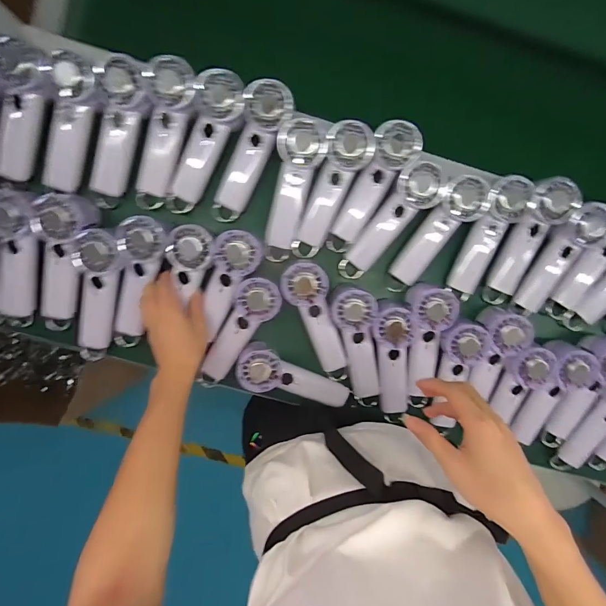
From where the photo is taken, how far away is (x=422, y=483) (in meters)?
0.407

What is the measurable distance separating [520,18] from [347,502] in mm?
1053

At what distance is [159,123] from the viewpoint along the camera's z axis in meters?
0.542

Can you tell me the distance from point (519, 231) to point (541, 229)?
35 millimetres

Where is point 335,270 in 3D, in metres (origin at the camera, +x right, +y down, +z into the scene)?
(0.051, -0.049, 0.580)

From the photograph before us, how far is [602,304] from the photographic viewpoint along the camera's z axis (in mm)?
575

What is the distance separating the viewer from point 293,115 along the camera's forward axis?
1.696ft

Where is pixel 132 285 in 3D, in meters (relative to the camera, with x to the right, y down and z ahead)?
(-0.248, -0.024, 0.563)

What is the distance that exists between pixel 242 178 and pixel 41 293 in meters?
0.343

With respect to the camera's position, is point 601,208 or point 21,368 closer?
point 601,208

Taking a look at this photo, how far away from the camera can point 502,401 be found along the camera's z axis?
57.7 centimetres

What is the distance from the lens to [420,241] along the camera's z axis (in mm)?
561

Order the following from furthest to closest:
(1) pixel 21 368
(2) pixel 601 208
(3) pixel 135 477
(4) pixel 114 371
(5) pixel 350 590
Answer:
(4) pixel 114 371 → (1) pixel 21 368 → (2) pixel 601 208 → (3) pixel 135 477 → (5) pixel 350 590

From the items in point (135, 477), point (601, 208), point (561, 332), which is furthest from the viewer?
point (561, 332)

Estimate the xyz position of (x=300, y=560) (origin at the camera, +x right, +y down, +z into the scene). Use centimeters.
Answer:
(-0.1, 22.2, 31.6)

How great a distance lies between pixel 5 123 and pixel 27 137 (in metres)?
0.027

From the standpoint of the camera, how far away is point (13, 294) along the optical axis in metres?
0.585

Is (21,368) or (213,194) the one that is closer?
(213,194)

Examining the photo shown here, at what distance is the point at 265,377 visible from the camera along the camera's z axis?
1.792ft

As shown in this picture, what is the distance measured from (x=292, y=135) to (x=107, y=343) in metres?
0.409

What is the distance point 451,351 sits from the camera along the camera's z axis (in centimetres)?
54.8

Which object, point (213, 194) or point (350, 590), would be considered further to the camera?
point (213, 194)

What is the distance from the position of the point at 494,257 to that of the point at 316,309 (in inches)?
11.18
